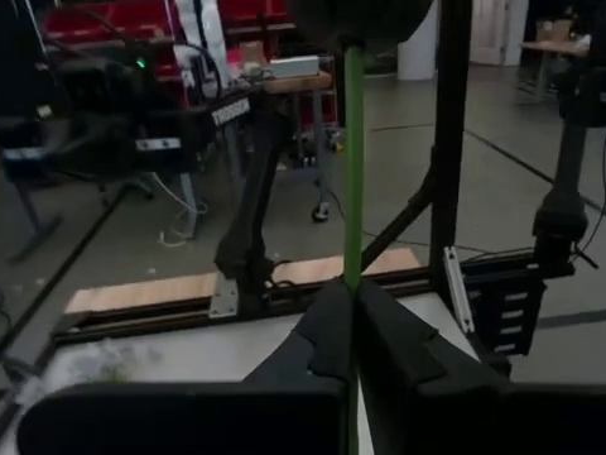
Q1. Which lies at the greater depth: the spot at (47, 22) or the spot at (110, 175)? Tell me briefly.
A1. The spot at (47, 22) is more distant.

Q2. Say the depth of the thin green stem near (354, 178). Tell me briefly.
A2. The thin green stem near (354, 178) sits about 10.9 centimeters away.

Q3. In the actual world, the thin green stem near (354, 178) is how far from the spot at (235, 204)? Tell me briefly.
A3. Around 327.4 centimeters, point to point.

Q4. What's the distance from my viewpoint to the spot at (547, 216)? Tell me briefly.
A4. Depth: 75.9 centimeters.

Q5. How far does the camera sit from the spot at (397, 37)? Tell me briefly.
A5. The spot at (397, 37) sits about 9.8 centimeters away.

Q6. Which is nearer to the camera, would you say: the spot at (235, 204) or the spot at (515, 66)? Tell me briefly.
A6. The spot at (235, 204) is closest.

